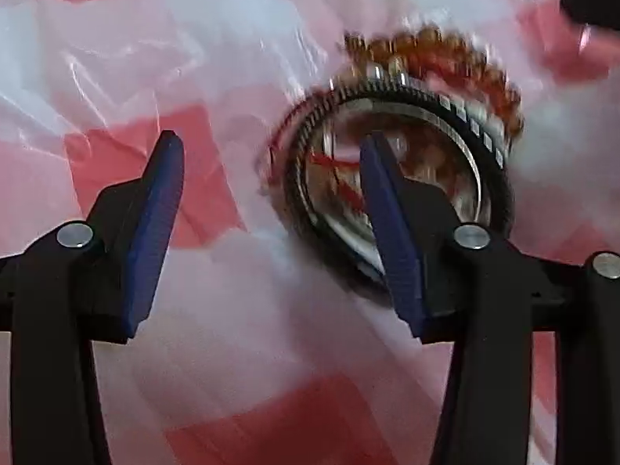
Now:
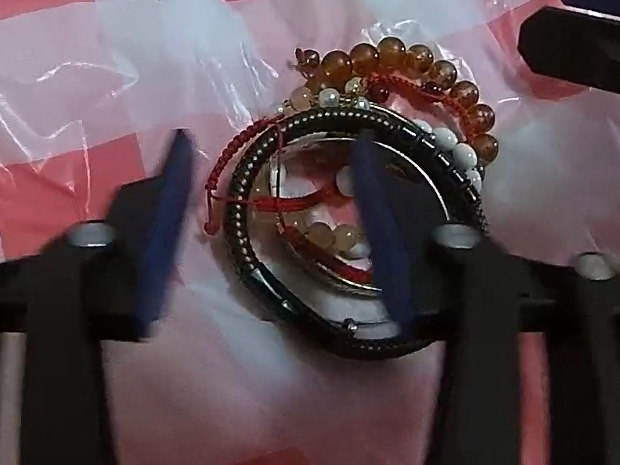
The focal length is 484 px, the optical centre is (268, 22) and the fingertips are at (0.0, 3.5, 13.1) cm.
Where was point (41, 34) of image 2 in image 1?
[115, 16]
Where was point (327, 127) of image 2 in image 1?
[373, 101]
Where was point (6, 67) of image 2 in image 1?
[84, 44]
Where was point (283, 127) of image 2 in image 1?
[334, 100]
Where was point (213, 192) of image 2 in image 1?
[274, 153]
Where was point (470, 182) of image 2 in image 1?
[498, 152]
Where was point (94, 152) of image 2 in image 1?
[165, 119]
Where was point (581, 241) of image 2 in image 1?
[600, 213]
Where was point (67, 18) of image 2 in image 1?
[139, 2]
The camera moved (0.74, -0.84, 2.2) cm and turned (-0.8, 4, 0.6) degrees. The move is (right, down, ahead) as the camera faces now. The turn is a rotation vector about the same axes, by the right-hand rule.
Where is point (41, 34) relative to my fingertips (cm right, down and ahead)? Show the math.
In image 1: (115, 16)
Lens distortion: too large to triangulate
Depth by eye: about 15.5 cm
Right of the camera: about -7.9 cm
Down from the camera: about 0.4 cm
From the fingertips = (right, down, depth) - fingertips = (-7.9, 0.4, 15.5) - (0.0, 3.5, 13.1) = (-7.9, -3.1, 2.4) cm
Between the fingers? no
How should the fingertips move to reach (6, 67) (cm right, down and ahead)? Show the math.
In image 1: (84, 44)
Lens distortion: too large to triangulate
Depth by eye: about 14.3 cm
Right of the camera: about -8.7 cm
Down from the camera: about 1.5 cm
From the fingertips = (right, down, depth) - fingertips = (-8.7, 1.5, 14.3) - (0.0, 3.5, 13.1) = (-8.7, -2.0, 1.2) cm
Between the fingers? no
